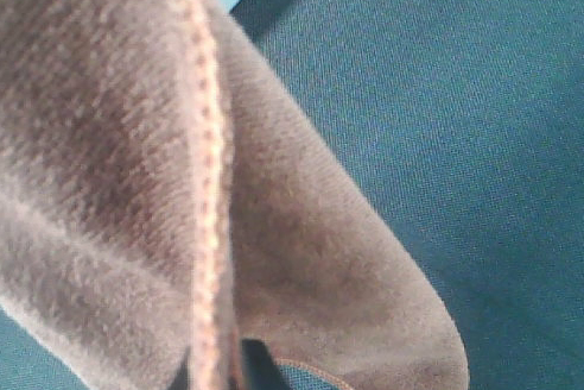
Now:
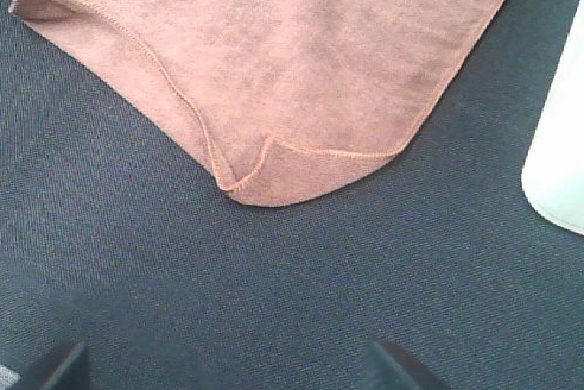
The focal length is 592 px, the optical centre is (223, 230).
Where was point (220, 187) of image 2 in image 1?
out of view
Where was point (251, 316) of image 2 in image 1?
out of view
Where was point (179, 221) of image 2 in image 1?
out of view
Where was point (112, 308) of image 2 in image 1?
out of view
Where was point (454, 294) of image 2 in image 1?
out of view
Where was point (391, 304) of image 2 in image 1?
out of view
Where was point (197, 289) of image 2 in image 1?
out of view
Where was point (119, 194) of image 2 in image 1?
out of view
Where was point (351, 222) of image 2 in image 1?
out of view
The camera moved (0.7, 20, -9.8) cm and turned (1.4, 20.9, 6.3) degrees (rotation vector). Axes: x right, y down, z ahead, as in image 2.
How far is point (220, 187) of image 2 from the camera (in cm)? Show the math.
Match in image 1: out of view, so can't triangulate
Depth by eye: about 38.1 cm
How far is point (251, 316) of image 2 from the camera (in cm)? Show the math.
Match in image 1: out of view, so can't triangulate
Depth by eye: about 35.3 cm
